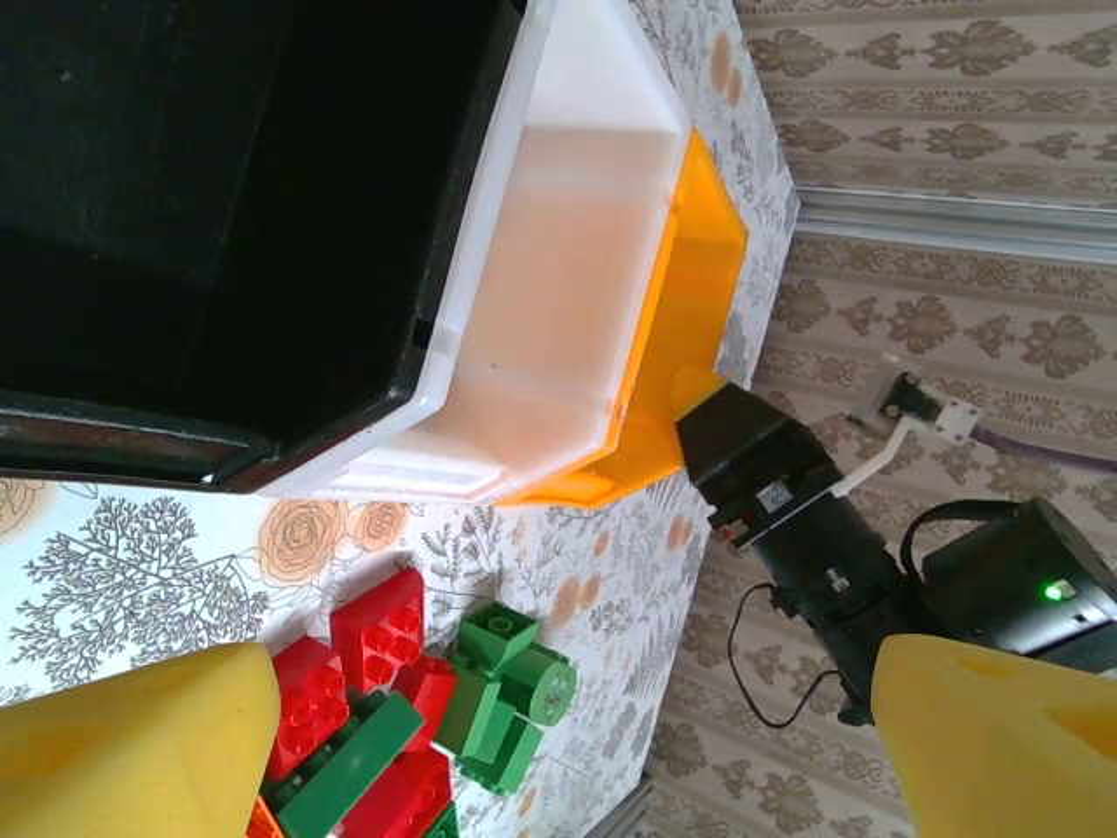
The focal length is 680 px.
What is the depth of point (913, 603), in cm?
31.6
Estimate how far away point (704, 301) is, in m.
0.394
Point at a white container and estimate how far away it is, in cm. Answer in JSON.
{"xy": [529, 405], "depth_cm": 29.4}
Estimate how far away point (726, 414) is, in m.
0.352
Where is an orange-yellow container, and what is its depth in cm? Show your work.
Position in the image: (692, 287)
Edges: (579, 506), (734, 209)
Size in pixels = √((734 - 579)² + (506 - 209)²) = 335 px
Real size ≈ 18.2 cm
Distance = focal length · real size / size in pixels = 680 · 18.2 / 335 = 36.9 cm
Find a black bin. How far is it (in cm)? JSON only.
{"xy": [234, 178], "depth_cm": 20.0}
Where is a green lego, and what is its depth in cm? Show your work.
Position in the image: (355, 758)
Edges: (324, 746), (368, 788)
Size in pixels = √((368 - 324)² + (788 - 746)²) = 61 px
Real size ≈ 2.4 cm
Distance = focal length · real size / size in pixels = 680 · 2.4 / 61 = 26.8 cm
